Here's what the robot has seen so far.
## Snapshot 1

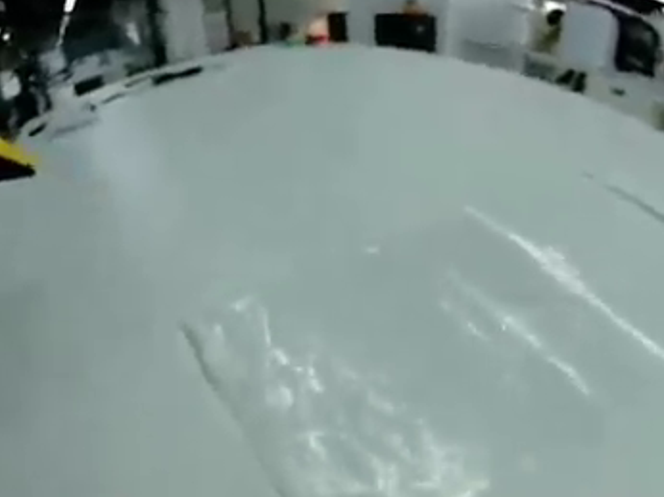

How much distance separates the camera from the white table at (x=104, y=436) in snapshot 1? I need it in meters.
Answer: 0.142
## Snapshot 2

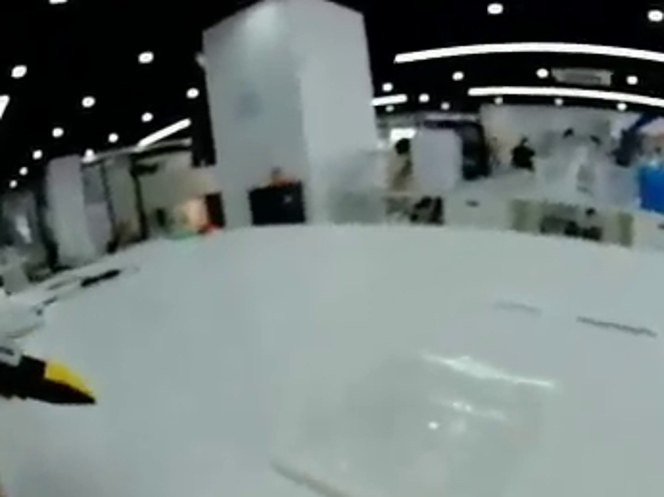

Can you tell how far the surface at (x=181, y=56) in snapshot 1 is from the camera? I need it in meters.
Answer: 4.413
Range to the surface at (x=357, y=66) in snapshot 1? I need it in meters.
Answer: 0.891
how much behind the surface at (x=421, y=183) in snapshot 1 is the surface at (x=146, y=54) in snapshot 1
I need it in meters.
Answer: 3.898
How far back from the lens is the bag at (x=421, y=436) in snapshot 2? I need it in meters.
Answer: 0.283
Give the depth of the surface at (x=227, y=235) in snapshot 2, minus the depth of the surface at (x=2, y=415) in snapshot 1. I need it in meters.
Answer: 1.382
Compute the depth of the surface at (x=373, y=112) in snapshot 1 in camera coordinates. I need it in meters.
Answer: 0.517
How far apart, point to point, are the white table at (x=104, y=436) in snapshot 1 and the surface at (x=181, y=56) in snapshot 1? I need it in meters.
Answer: 5.257
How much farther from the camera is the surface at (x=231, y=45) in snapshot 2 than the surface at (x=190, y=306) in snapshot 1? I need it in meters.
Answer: 2.561
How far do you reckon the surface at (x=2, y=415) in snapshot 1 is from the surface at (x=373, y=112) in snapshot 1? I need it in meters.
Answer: 0.504
